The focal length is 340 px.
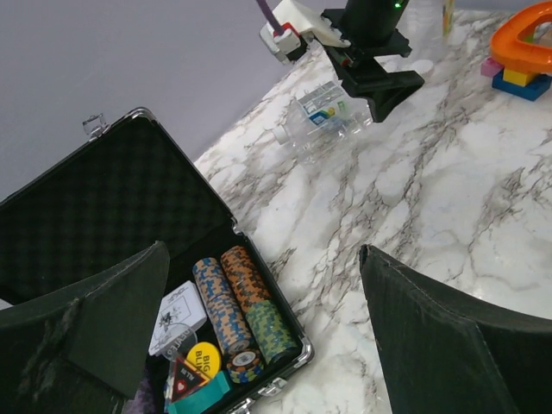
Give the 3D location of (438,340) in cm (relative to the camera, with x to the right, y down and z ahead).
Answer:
(3.7, 3.0, 7.8)

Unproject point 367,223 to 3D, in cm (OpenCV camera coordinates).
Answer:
(12.2, 1.7, 46.0)

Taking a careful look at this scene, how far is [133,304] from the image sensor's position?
114 mm

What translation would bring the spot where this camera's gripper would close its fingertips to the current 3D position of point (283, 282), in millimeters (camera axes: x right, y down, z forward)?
(13, 79, 313)

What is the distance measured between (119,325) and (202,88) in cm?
61.0

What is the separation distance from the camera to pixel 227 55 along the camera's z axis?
644 mm

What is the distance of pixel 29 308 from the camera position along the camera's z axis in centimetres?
8.1

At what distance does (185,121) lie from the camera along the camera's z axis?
653mm

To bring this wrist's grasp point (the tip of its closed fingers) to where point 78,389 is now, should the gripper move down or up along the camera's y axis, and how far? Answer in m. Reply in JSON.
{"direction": "down", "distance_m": 0.026}

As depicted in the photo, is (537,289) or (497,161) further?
(497,161)

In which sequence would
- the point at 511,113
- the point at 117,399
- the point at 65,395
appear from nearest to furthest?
the point at 65,395
the point at 117,399
the point at 511,113

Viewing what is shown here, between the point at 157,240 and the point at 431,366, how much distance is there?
45.0 cm

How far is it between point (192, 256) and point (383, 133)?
0.353m

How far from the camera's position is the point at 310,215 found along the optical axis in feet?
1.661

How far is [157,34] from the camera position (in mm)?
549

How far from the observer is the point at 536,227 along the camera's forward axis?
1.229ft

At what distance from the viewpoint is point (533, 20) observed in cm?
47.2

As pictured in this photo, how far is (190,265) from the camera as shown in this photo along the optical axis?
0.494 m

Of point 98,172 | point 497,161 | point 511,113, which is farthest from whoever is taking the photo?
point 511,113

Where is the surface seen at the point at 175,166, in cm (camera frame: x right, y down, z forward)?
(-13.3, -5.7, 43.5)

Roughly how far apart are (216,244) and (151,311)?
1.196ft

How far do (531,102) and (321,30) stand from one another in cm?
34.5

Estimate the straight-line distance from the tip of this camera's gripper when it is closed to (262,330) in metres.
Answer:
0.264

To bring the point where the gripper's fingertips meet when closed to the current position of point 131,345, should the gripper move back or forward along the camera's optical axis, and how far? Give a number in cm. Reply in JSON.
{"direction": "back", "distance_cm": 3.7}

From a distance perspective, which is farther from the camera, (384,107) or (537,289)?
(384,107)

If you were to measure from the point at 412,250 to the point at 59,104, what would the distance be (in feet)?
1.799

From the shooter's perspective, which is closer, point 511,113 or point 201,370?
point 201,370
